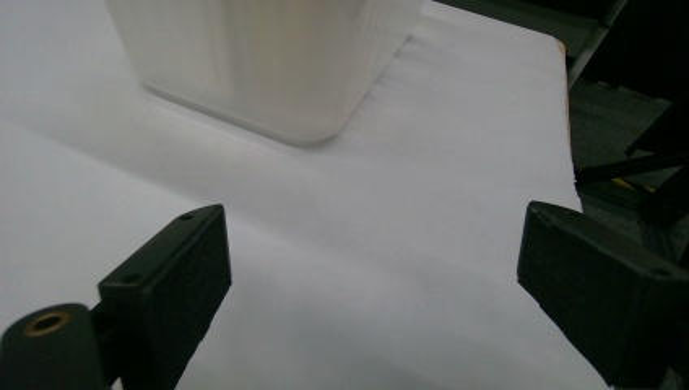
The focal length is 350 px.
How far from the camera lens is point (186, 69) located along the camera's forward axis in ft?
0.59

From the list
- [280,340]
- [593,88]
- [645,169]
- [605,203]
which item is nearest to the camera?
[280,340]

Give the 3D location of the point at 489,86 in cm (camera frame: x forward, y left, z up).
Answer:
(28.6, -11.9, 8.7)

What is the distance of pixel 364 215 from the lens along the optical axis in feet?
0.57

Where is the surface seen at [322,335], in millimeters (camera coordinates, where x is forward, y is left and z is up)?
(130, 8, -52)

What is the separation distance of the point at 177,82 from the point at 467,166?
0.17 meters

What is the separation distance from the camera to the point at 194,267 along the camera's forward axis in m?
0.08

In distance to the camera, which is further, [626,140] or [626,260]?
[626,140]

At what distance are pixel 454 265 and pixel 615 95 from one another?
2308 mm

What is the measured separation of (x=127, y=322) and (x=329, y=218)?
0.366ft

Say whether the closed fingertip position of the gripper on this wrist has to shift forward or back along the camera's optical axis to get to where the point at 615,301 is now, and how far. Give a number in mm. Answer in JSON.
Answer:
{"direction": "back", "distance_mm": 46}

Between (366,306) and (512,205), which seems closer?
(366,306)

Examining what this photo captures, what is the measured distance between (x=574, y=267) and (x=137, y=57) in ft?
0.71

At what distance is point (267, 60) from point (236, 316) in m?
0.11

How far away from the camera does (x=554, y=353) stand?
0.14 meters

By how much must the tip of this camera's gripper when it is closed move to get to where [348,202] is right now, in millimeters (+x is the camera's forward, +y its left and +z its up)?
(64, 7, 3)

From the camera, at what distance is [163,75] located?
191mm

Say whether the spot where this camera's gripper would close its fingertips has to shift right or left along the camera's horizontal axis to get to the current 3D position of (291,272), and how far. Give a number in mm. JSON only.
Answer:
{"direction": "left", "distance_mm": 30}

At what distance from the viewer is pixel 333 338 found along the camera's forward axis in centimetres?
13.0

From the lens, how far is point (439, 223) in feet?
0.58

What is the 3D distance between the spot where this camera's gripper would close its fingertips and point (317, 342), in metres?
0.05

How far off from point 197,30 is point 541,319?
197 mm

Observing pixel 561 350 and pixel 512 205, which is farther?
pixel 512 205

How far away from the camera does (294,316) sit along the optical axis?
133mm

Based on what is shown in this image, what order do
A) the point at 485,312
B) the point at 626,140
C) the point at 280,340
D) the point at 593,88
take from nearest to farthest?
the point at 280,340
the point at 485,312
the point at 626,140
the point at 593,88

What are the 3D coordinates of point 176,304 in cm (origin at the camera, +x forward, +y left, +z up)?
(6.9, 3.3, -2.2)

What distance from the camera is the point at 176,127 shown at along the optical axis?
194 mm
